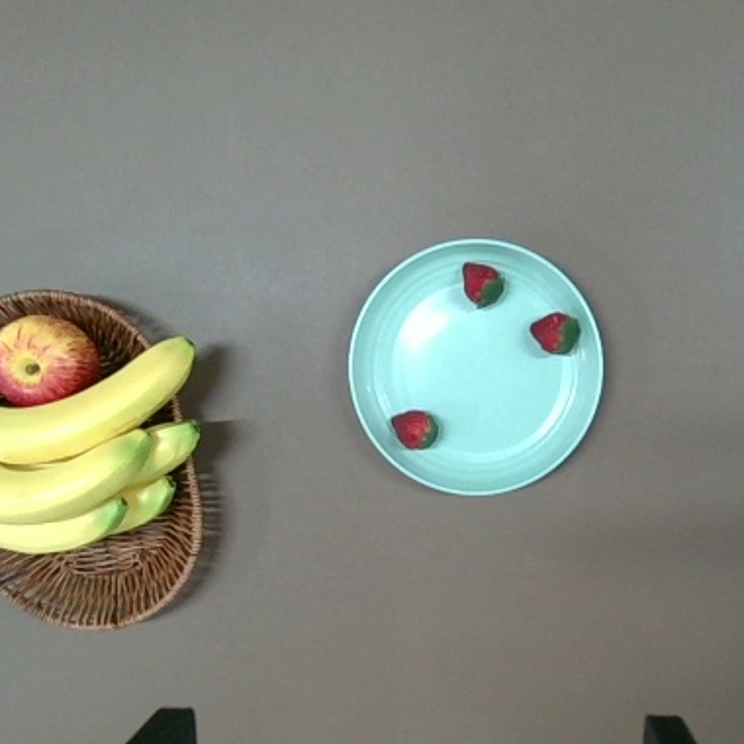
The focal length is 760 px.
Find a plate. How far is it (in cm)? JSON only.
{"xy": [511, 404], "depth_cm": 61.8}
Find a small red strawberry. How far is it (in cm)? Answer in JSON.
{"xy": [416, 429], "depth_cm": 59.8}
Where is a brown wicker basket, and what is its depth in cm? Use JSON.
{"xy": [102, 586], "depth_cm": 64.9}
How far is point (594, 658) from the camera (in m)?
0.66
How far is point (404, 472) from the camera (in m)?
0.61
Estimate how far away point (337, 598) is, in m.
0.66
